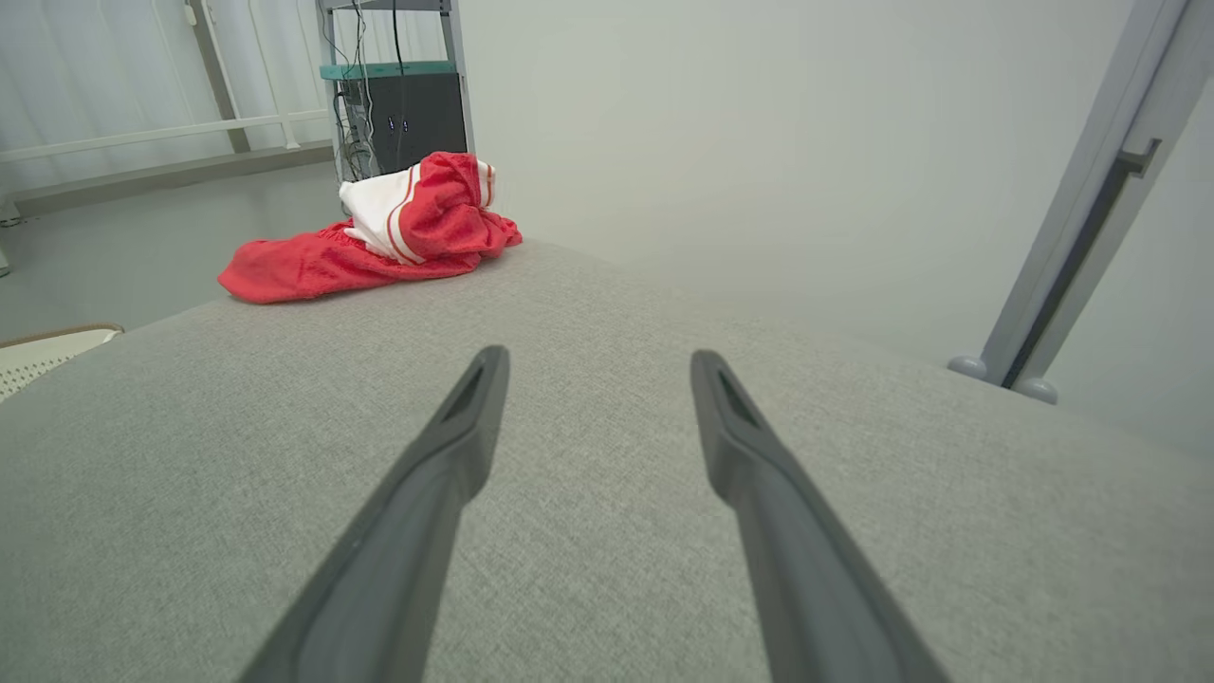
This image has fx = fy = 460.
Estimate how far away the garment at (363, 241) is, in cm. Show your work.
Actual span ≈ 25.7 cm
Edges: (225, 287), (491, 199)
Apparent span = √((491 − 225)² + (287 − 199)²) = 280 px
Distance from the camera = focal length × actual span / apparent span = 460 × 25.7 / 280 = 42.2 cm
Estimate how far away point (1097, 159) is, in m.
0.42
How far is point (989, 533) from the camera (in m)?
0.20
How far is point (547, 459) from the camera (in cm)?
23.4
